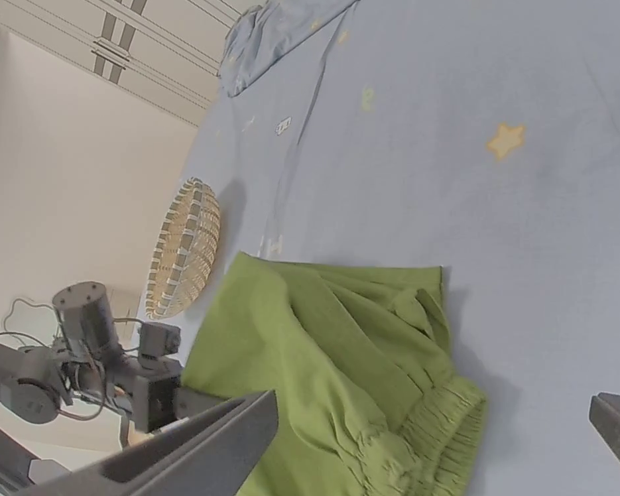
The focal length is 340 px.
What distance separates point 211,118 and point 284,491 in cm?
128.4

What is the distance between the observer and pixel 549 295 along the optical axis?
0.17 m

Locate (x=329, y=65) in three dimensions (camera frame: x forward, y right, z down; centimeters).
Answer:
(54.9, 1.9, -30.7)

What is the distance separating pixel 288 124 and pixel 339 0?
31.2 centimetres

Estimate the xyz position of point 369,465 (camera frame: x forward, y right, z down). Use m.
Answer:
(0.171, 0.025, 0.120)

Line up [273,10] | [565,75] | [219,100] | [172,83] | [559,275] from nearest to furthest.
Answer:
[559,275], [565,75], [273,10], [219,100], [172,83]

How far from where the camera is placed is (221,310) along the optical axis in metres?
0.30

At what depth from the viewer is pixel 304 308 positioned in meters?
0.24

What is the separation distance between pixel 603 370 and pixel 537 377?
0.04 m

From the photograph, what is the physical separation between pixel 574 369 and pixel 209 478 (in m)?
0.18

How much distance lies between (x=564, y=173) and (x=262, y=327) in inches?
9.75

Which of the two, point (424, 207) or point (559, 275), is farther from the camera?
point (424, 207)

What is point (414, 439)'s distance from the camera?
0.18 metres

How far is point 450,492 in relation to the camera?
6.62 inches

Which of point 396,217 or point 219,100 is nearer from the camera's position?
point 396,217

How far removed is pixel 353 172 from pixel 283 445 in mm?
274

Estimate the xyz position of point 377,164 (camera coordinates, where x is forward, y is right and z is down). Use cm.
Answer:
(34.5, 6.7, -8.7)

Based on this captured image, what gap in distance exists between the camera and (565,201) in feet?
0.56

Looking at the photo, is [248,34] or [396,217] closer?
[396,217]

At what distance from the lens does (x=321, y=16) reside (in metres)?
0.67

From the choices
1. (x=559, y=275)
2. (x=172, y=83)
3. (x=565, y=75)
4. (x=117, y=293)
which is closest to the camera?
(x=559, y=275)

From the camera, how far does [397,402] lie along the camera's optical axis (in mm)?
187

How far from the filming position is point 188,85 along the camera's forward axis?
202.2 cm
